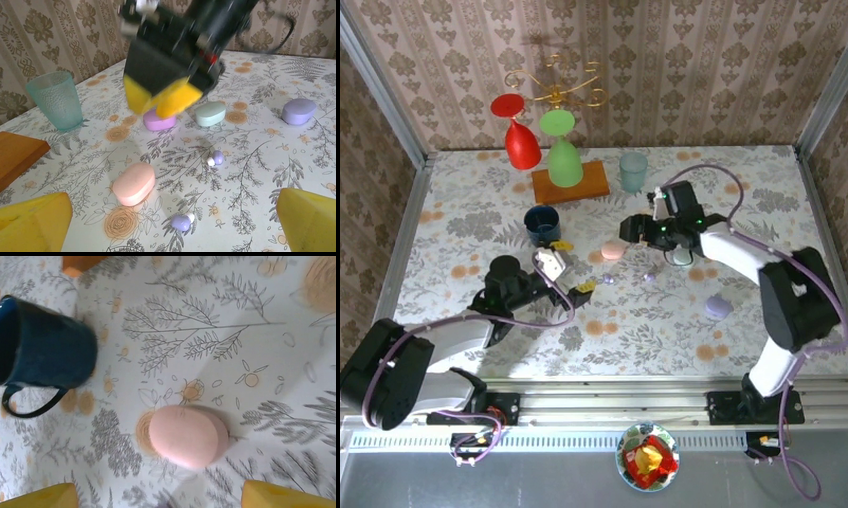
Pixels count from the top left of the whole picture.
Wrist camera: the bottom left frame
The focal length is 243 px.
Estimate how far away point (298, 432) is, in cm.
14.8
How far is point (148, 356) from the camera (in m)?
0.228
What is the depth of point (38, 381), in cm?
24.4
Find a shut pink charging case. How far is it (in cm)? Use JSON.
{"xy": [187, 437], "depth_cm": 16.8}
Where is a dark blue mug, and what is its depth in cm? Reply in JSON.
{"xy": [37, 352], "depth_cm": 22.0}
